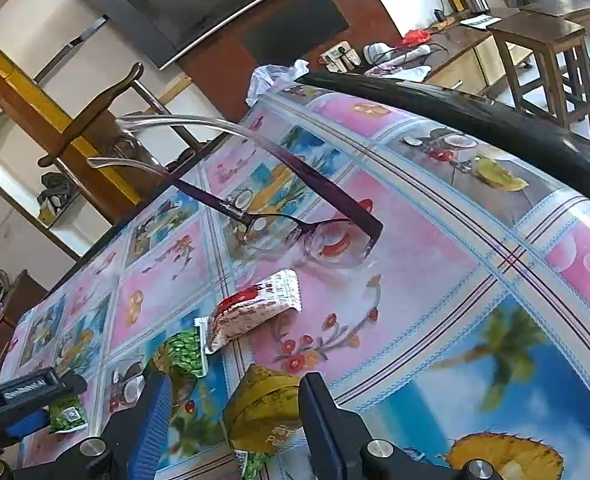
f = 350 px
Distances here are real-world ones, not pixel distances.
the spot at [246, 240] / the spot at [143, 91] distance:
92.3 cm
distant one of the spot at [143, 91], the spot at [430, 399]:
the spot at [143, 91]
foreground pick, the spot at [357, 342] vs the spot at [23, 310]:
the spot at [357, 342]
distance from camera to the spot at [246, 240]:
29.0 cm
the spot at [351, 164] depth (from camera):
26.0 cm
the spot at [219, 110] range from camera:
150.5 cm
